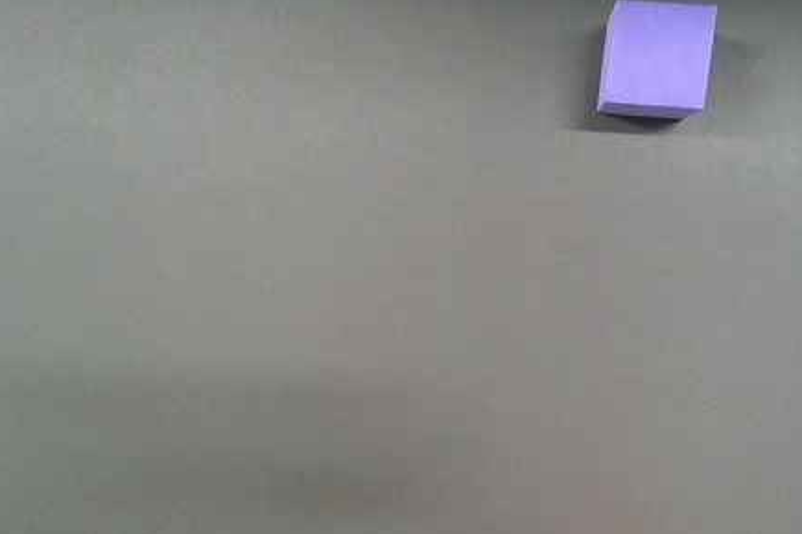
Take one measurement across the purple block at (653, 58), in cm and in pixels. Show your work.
Physical span ≈ 6.5 cm
Endpoints: (603, 53), (709, 65)
Span in the image = √((709 - 603)² + (65 - 53)²) = 107 px
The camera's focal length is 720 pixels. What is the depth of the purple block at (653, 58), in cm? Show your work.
Distance = focal length × physical span / span in the image = 720 × 6.5 / 107 = 43.7 cm
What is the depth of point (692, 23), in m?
0.431
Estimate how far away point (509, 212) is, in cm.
52.2
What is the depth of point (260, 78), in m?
0.516
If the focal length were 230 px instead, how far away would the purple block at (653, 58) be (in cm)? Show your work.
Distance = focal length × physical span / span in the image = 230 × 6.5 / 107 = 14.0 cm
